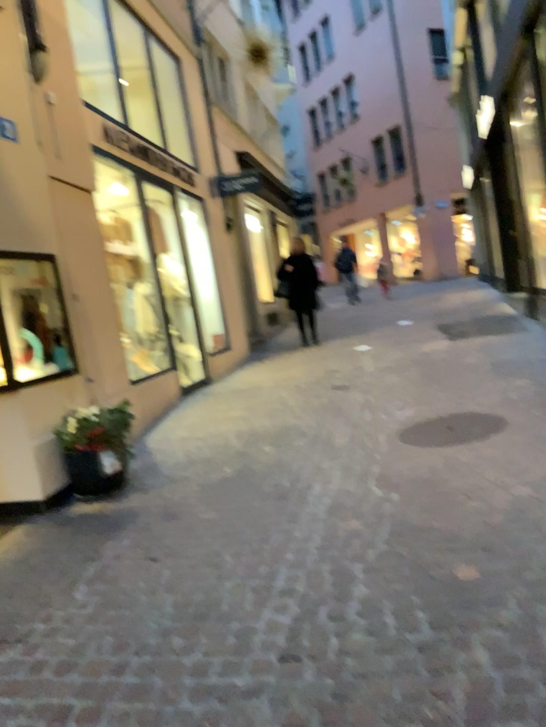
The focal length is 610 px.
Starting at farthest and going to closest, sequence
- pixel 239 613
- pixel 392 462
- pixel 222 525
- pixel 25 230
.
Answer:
pixel 25 230
pixel 392 462
pixel 222 525
pixel 239 613

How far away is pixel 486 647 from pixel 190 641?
1057 millimetres

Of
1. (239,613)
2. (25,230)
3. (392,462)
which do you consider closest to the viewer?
(239,613)

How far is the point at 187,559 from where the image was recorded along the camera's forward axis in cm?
295

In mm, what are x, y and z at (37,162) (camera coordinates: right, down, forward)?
(-1679, -1387, 4363)

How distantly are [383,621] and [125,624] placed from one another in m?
1.04

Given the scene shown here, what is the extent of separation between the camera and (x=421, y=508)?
9.92ft

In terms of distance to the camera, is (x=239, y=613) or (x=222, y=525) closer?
(x=239, y=613)

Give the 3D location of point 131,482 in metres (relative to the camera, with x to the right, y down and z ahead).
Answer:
(-0.97, 0.88, 4.20)

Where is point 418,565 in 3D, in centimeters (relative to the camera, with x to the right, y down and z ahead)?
(60, 86, 250)

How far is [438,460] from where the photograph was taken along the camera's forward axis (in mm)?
3637

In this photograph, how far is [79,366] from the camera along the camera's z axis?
182 inches

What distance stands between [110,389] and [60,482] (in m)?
1.02

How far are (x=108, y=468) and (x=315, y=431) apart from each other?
5.32 ft

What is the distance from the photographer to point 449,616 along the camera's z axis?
2119mm

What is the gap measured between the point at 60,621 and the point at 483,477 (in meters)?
2.18

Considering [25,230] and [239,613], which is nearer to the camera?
[239,613]

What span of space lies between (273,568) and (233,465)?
1578 mm

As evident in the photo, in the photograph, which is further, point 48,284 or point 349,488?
point 48,284

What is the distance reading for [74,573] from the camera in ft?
9.82

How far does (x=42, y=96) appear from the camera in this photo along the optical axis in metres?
4.47

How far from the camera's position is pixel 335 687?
1905mm

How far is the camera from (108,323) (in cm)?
499
